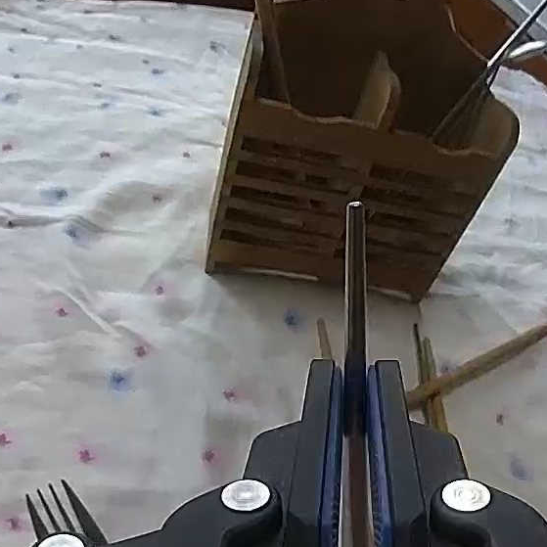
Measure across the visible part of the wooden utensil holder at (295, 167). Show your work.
True size ≈ 15.0 cm
Opposite edges: (232, 106), (514, 145)
Apparent size = √((514 − 232)² + (145 − 106)²) = 285 px
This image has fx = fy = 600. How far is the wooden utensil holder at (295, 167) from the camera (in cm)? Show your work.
Distance from the camera = focal length × true size / apparent size = 600 × 15.0 / 285 = 31.6 cm
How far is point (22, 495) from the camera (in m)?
0.209
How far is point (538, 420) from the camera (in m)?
0.344
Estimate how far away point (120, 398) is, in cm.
26.4
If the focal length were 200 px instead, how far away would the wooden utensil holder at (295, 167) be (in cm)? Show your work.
Distance from the camera = focal length × true size / apparent size = 200 × 15.0 / 285 = 10.5 cm
